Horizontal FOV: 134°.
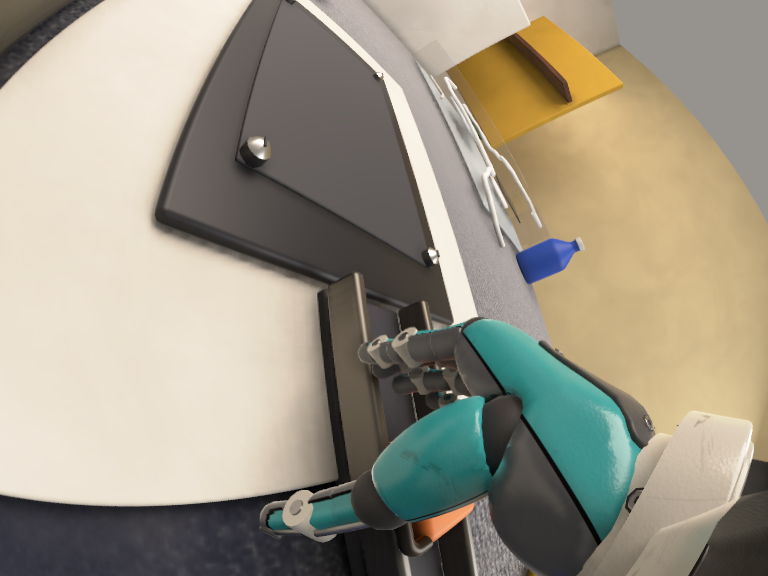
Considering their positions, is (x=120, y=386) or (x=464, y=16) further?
(x=464, y=16)

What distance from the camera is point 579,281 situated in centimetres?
179.7

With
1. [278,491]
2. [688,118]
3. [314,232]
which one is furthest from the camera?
[688,118]

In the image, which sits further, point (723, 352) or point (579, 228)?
point (579, 228)

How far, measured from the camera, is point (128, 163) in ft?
0.340

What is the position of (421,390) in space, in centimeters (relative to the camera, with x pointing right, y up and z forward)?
(1.6, -4.3, 13.3)

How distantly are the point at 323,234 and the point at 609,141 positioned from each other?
8.301 feet

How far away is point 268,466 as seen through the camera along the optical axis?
0.112 m

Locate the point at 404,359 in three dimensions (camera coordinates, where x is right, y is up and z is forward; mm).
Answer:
(7, -25, 112)

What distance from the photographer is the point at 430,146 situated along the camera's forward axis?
60.7 cm

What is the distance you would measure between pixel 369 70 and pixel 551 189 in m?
2.040

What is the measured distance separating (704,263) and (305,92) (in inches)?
88.12

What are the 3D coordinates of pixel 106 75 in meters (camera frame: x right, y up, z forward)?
(-0.138, 0.106, 0.097)

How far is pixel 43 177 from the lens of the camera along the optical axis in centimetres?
6.9

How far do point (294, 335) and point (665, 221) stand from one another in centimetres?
228.7

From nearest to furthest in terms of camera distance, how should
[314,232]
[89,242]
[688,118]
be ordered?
[89,242] < [314,232] < [688,118]

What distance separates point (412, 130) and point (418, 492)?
1.780 feet

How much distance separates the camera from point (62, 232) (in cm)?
7.4

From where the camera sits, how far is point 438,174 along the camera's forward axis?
55.7cm

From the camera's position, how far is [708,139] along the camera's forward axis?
130.2 cm

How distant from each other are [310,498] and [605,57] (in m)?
3.342

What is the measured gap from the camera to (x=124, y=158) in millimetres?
102

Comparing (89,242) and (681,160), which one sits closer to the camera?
(89,242)
